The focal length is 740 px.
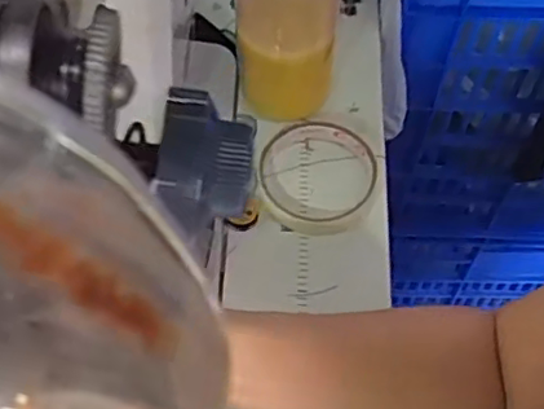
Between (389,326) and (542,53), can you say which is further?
(542,53)

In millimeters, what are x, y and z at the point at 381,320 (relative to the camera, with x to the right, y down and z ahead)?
(60, 64, 404)

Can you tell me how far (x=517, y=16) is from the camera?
58.7 cm

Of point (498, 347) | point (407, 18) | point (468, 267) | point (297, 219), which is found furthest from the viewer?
point (468, 267)

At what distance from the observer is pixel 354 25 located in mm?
607

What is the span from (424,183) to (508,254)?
223 mm

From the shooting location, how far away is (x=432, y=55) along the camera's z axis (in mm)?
633

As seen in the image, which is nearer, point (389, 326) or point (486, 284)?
point (389, 326)

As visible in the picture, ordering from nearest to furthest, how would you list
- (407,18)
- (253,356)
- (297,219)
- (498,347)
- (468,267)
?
(253,356) → (498,347) → (297,219) → (407,18) → (468,267)

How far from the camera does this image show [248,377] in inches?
13.40

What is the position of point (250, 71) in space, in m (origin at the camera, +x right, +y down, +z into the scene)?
(-0.016, -0.097, 0.540)

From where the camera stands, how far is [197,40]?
58.0 cm

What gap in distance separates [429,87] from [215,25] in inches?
8.17

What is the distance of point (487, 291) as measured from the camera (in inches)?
41.50

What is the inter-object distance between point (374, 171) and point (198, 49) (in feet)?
0.588

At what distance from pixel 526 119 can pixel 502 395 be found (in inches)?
15.54

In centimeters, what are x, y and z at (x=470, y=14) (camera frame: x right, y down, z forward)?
(15.9, -15.1, 58.5)

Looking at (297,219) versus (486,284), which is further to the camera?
(486,284)

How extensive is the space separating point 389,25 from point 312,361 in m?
0.329

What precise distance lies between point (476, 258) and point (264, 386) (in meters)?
0.683

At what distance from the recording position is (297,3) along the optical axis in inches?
19.76

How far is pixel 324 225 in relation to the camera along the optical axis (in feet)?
1.637

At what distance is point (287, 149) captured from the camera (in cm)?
53.7
